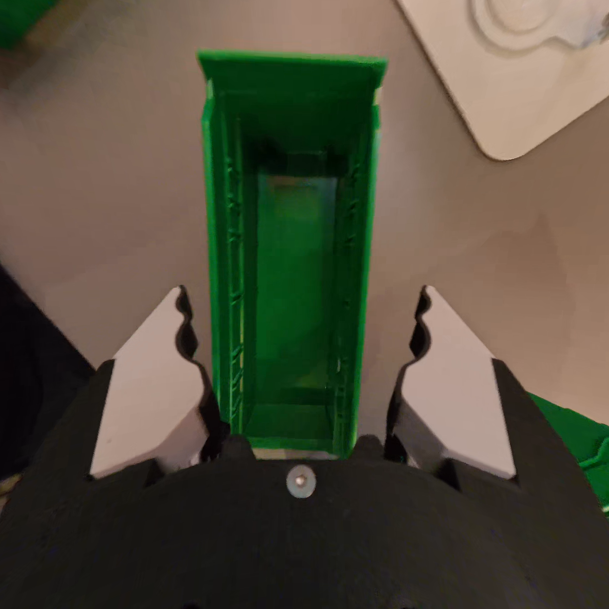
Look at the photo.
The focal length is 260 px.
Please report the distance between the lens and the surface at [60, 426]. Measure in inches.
About 2.4 inches from the camera.
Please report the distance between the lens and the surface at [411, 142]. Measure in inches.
About 9.5 inches from the camera.
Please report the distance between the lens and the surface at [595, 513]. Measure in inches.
About 1.9 inches from the camera.
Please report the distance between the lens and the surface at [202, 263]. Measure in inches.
About 10.3 inches from the camera.
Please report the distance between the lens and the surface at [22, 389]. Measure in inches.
About 10.0 inches from the camera.
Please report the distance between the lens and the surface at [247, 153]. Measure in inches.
About 8.2 inches from the camera.
